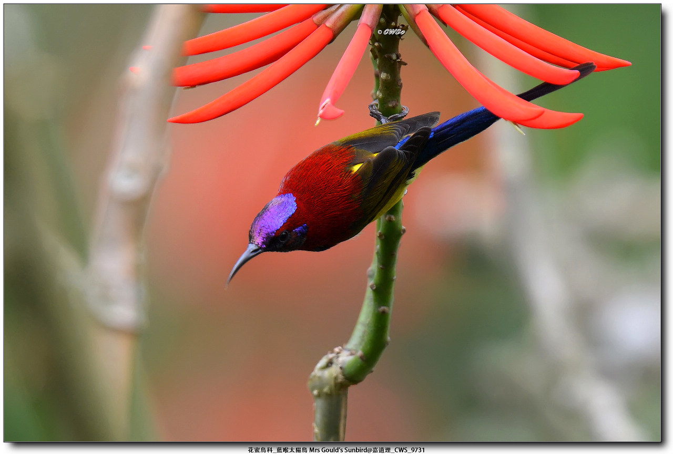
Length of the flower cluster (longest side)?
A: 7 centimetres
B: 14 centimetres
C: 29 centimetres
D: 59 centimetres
B
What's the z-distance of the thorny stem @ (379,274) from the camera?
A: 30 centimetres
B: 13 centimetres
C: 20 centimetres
A
